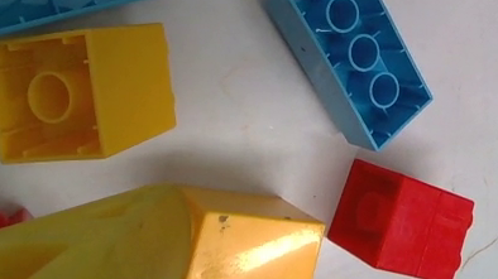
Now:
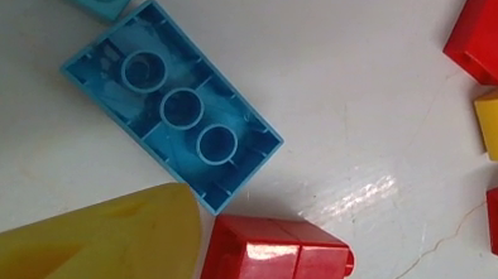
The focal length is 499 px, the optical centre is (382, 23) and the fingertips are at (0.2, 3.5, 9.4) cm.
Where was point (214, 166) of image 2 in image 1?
[379, 108]
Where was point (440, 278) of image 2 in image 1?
out of view
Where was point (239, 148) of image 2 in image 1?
[398, 97]
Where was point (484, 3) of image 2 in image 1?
out of view
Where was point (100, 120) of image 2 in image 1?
[283, 57]
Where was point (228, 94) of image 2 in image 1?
[397, 48]
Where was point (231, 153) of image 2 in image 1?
[393, 100]
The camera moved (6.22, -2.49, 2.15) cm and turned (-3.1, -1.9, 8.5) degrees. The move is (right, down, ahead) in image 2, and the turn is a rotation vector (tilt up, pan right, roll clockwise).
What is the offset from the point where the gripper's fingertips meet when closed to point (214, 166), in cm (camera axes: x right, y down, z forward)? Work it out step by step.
Match in image 1: (379, 108)
Lens distortion: small
Corrected for the turn = (379, 108) rotated by (3.1, 1.9, -8.5) degrees = (406, 79)
Disparity in x = 406 - 214 = 192 px
Pixels from centre = 406 - 382 = 24 px
Depth = (focal length × move right - pixels from centre × move ahead) / disparity = (499 × 6.22 - 24 × 2.15) / 192 = (3103.78 - 51.6) / 192 = 3052.18 / 192 = 15.9 cm
Right of the camera = (x - centre x) × depth / focal length = (214 - 382) × 15.9 / 499 = -5.4 cm
Down from the camera = (y - centre y) × depth / focal length = (166 - 23) × 15.9 / 499 = 4.6 cm
Offset = (right, down, depth) - fingertips = (-5.4, 4.6, 15.9) - (0.2, 3.5, 9.4) = (-5.6, 1.1, 6.5) cm
Would closing now pinch that exact spot? no
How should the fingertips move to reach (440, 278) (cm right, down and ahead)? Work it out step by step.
Match in image 1: out of view, so can't triangulate
Depth ≈ 22.9 cm
Right of the camera = (x - centre x) × depth / focal length = (440 - 382) × 22.9 / 499 = 2.7 cm
Down from the camera = (y - centre y) × depth / focal length = (278 - 23) × 22.9 / 499 = 11.7 cm
Offset = (right, down, depth) - fingertips = (2.7, 11.7, 22.9) - (0.2, 3.5, 9.4) = (2.5, 8.2, 13.5) cm
Would closing now pinch that exact spot? no
